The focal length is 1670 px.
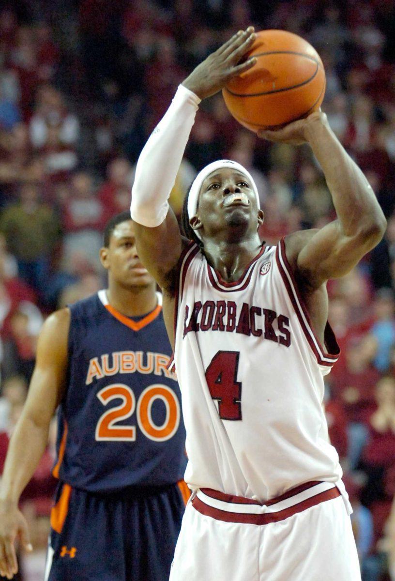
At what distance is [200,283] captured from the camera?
643cm

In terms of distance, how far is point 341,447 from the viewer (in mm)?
14406

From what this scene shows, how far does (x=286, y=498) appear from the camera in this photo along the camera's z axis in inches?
232

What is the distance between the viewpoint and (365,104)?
23.3 m

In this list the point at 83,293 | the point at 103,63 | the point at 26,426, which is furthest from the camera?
the point at 103,63

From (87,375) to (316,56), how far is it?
8.23ft

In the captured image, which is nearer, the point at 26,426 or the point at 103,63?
the point at 26,426

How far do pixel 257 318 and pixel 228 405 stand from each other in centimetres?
35

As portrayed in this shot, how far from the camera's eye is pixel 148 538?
8148mm

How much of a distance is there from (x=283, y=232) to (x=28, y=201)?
2945 millimetres

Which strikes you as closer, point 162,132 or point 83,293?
point 162,132

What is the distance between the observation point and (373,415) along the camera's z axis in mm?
15031

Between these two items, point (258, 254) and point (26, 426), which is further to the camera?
point (26, 426)

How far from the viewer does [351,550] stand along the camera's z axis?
5.75m

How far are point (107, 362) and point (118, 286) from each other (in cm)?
57

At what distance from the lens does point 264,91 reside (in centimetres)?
621

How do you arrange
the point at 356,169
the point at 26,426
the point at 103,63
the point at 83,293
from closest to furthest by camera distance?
1. the point at 356,169
2. the point at 26,426
3. the point at 83,293
4. the point at 103,63

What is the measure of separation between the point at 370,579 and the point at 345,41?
48.5 ft

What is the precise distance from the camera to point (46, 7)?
25.2m

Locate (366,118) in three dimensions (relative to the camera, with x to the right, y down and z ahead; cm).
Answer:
(234, -238, 2319)

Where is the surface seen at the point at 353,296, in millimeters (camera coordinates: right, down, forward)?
(1706, 61, 18297)

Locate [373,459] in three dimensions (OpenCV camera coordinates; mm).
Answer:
(1524, 1465, 14500)

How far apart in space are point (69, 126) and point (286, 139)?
15.1 metres
